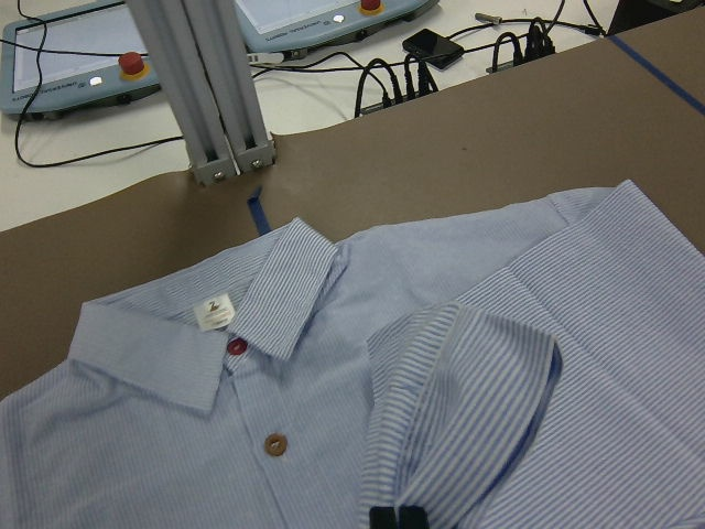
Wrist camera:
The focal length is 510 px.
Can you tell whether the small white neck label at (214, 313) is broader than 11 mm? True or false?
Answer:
True.
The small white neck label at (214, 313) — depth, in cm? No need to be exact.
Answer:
The small white neck label at (214, 313) sits about 35 cm away.
